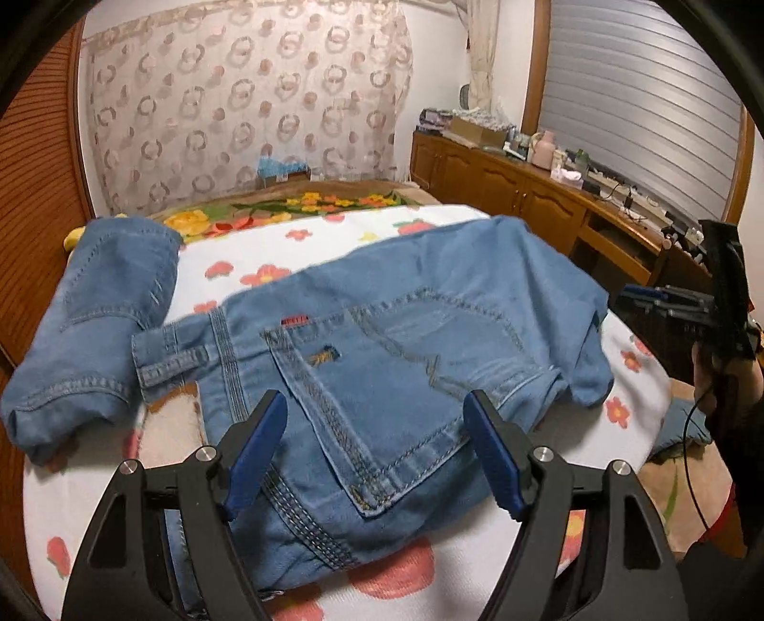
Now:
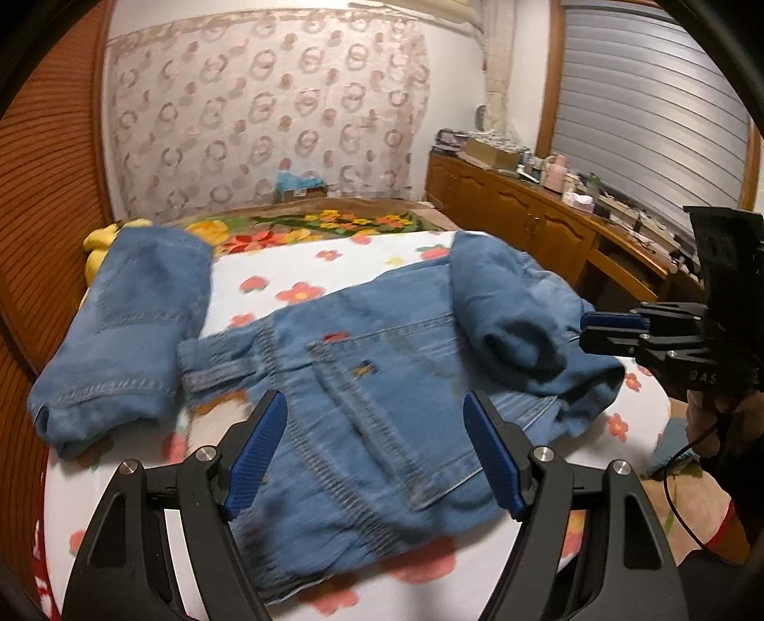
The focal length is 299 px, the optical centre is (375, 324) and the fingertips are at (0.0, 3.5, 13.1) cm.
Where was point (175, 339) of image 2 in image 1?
[131, 333]
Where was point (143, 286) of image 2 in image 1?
[105, 280]
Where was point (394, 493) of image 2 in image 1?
[342, 497]
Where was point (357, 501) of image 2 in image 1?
[298, 509]
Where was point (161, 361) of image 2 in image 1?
[116, 357]
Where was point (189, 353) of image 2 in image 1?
[142, 346]
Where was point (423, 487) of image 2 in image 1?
[374, 489]
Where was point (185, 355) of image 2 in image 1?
[138, 348]
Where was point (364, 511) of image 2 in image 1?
[306, 521]
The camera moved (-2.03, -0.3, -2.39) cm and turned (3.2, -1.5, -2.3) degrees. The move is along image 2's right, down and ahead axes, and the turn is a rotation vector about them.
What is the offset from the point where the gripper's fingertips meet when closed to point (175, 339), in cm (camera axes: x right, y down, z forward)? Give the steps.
In image 1: (131, 333)
Lens distortion: too large to triangulate
Estimated depth ≈ 18.7 cm
Right of the camera ≈ -14.9 cm
Down from the camera ≈ 1.1 cm
Offset = (right, down, depth) - fingertips = (-14.9, 1.1, 18.7) - (0.0, 3.5, 13.1) = (-14.9, -2.4, 5.6) cm
Between the fingers? no
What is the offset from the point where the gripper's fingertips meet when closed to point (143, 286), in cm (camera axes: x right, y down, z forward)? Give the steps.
In image 1: (105, 280)
Lens distortion: too large to triangulate
Estimated depth ≈ 21.6 cm
Right of the camera ≈ -21.7 cm
Down from the camera ≈ -3.6 cm
Offset = (right, down, depth) - fingertips = (-21.7, -3.6, 21.6) - (0.0, 3.5, 13.1) = (-21.7, -7.1, 8.5) cm
Between the fingers? no
